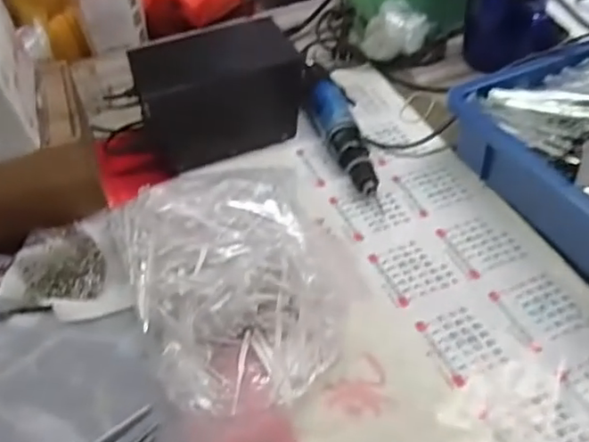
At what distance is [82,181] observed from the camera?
54.5 centimetres

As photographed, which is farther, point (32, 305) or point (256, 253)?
point (32, 305)

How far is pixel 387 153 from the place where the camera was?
629mm

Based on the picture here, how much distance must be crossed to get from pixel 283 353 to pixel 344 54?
435 mm

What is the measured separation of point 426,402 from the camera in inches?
17.11

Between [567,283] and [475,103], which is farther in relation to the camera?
[475,103]

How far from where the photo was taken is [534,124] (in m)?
0.546

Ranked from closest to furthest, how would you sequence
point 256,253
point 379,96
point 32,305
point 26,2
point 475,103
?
point 256,253 → point 32,305 → point 475,103 → point 379,96 → point 26,2

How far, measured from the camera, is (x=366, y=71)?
0.739 meters

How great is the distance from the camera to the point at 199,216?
0.472 m

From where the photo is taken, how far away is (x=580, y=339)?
46.2 centimetres

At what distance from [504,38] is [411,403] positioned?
45.8 cm

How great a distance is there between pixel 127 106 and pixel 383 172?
332mm

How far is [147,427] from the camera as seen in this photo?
16.83 inches

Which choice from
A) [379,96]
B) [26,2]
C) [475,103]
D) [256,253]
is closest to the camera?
[256,253]

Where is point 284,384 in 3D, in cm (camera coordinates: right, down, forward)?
(-0.7, 12.3, 44.3)

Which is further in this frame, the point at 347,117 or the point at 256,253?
the point at 347,117

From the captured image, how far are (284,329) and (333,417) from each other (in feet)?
0.260

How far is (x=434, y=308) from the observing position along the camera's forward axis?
19.32 inches

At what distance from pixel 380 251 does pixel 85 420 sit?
280mm

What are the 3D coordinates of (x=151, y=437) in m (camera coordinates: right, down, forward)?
(-0.102, 0.155, 0.422)

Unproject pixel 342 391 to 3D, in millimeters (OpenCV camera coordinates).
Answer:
(36, 128, 442)

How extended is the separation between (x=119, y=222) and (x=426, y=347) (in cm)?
28.6
